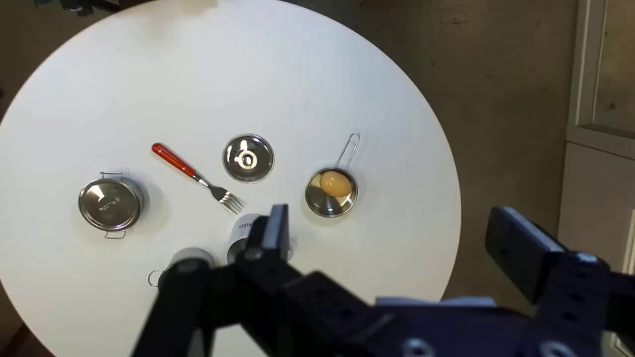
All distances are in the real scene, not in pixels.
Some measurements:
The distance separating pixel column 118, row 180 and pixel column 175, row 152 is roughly 104mm.
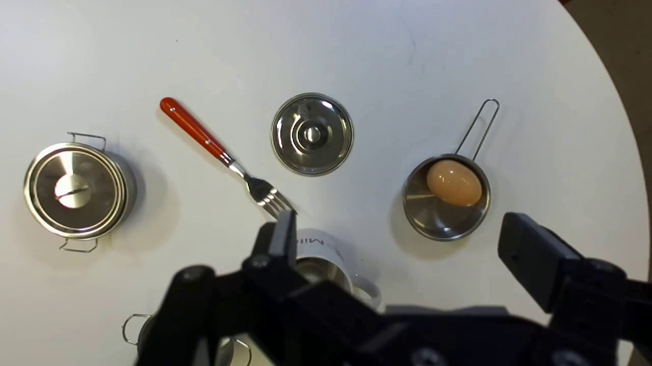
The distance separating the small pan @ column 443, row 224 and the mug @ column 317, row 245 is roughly 152mm.
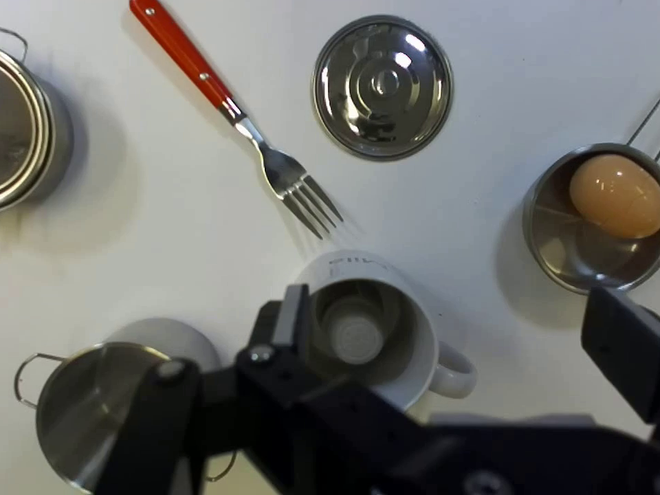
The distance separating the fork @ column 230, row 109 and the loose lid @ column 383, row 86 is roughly 100mm.
